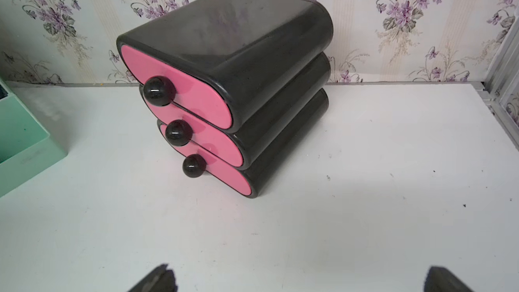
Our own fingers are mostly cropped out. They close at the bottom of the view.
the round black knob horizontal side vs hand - Left.
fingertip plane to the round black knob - 7.4 in.
